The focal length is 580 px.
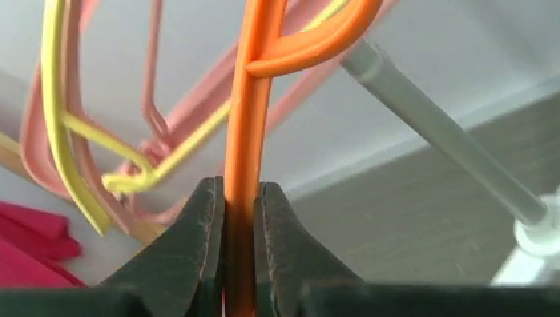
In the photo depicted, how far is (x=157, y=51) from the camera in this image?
670mm

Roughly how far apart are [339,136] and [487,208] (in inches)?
8.58

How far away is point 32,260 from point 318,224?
15.35 inches

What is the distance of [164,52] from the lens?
2.206 ft

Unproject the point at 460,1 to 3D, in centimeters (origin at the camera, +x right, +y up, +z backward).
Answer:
(17.3, 15.1, -55.4)

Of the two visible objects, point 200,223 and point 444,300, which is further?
point 200,223

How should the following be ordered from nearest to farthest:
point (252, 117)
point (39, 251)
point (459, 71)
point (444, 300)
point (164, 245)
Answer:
point (444, 300) → point (164, 245) → point (252, 117) → point (459, 71) → point (39, 251)

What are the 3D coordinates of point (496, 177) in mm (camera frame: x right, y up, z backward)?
(160, -14, -437)

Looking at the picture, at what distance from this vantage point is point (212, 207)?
11.9 cm

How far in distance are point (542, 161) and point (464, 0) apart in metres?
0.169

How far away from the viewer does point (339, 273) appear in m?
0.088

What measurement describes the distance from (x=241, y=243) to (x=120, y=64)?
63.5 cm

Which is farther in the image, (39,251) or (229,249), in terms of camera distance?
(39,251)

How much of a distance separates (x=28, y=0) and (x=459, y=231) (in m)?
0.535

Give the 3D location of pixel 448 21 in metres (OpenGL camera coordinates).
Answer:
(0.167, 0.136, -0.574)

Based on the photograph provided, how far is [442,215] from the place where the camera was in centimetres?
61.1

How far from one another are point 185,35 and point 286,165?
248mm

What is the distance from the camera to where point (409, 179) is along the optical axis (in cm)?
67.4

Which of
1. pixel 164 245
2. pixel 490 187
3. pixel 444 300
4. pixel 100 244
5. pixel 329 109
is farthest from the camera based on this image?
pixel 100 244

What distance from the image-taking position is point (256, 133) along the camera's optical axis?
12.2cm

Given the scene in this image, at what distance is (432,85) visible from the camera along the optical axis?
2.110 feet

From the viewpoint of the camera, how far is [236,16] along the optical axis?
2.006 ft

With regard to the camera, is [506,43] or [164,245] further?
[506,43]
